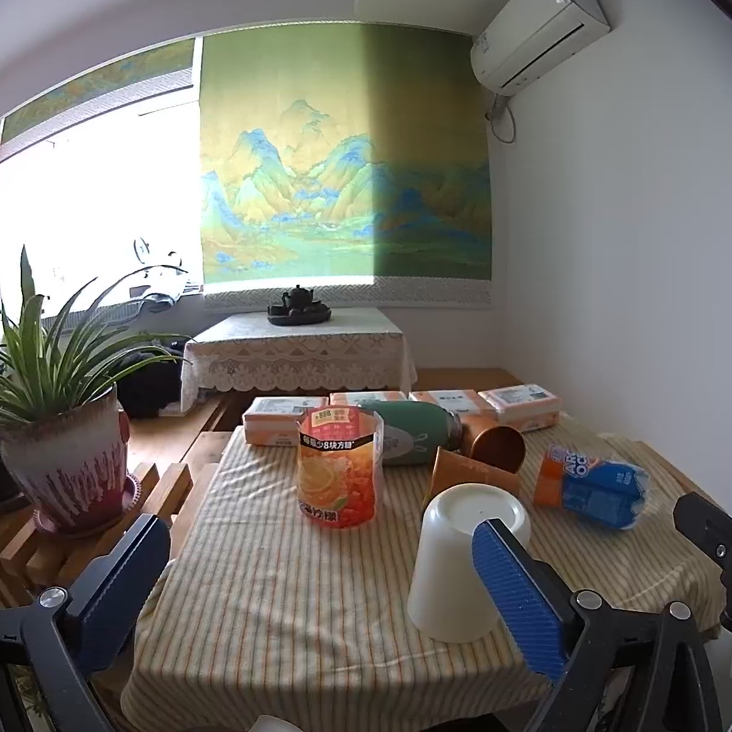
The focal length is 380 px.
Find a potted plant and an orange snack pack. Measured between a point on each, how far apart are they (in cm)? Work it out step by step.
Potted plant: at (60, 443), depth ≈ 28.8 cm
Orange snack pack: at (337, 468), depth ≈ 31.4 cm
Difference in the image plane ≈ 25.8 cm
Depth difference = 31.4 − 28.8 = 2.6 cm
Distance = √(difference in the image plane² + depth difference²) = √(25.8² + 2.6²) = 25.9 cm
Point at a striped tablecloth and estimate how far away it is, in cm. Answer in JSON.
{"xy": [271, 595], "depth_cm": 26.7}
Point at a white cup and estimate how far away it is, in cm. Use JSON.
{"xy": [463, 566], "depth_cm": 19.2}
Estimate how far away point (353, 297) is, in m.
1.76
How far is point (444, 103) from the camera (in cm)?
134.9
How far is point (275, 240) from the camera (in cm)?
165.8
